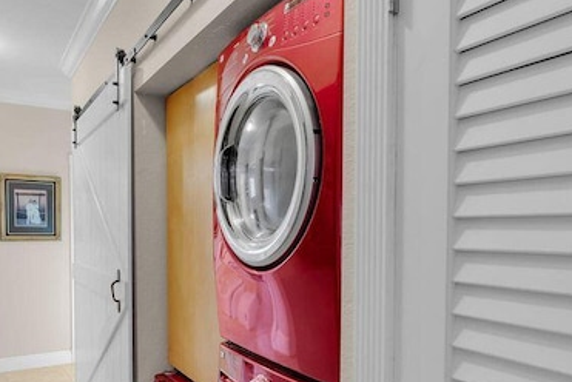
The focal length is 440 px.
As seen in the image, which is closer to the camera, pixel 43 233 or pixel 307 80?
pixel 307 80

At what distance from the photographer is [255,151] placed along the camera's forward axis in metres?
1.33

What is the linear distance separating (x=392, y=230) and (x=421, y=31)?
337mm

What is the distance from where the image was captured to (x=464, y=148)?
69 centimetres

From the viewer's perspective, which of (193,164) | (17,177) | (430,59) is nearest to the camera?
(430,59)

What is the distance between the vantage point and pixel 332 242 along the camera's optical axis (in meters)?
0.96

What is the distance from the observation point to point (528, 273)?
0.61 meters

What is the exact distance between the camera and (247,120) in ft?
4.36

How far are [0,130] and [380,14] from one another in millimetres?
4490

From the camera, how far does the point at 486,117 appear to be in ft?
2.20

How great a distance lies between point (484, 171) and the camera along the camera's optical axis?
0.66 meters

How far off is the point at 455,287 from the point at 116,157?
1.99m

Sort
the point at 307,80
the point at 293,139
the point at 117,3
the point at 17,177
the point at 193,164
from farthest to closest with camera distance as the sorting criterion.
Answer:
the point at 17,177, the point at 117,3, the point at 193,164, the point at 293,139, the point at 307,80

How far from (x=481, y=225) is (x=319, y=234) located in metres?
0.39

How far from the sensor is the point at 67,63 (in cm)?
353

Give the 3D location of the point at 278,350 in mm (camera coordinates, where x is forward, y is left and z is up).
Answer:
(1128, 21, -415)

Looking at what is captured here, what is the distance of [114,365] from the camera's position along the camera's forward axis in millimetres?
2288

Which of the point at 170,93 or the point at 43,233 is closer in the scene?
the point at 170,93

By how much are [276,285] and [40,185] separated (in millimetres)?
4012

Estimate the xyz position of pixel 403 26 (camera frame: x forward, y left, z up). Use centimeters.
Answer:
(79, -20, 28)

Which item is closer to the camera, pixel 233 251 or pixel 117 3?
pixel 233 251

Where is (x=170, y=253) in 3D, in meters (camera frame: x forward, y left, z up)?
(2.12, 0.56, -0.31)

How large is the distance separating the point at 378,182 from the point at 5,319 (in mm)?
4504
